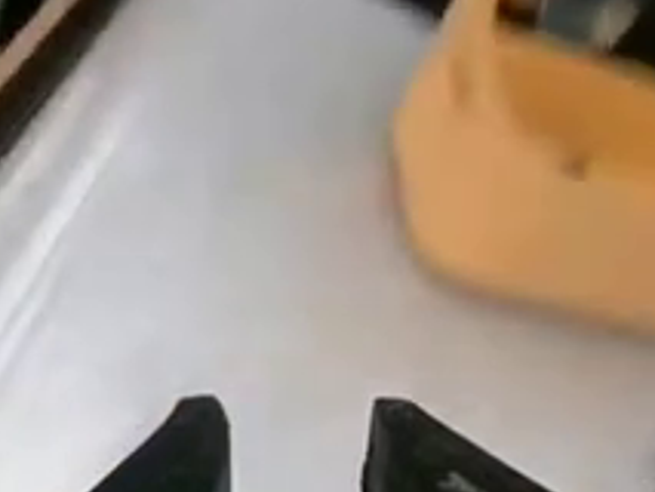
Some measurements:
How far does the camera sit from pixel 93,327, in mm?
Around 467 mm.
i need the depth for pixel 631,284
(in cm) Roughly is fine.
Around 62 cm.
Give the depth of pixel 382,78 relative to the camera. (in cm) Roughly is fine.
Maybe 69 cm.
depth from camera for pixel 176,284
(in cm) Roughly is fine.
Estimated at 51 cm.
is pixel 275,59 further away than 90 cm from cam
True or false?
false
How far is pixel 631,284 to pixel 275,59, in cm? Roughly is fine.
Approximately 26 cm.
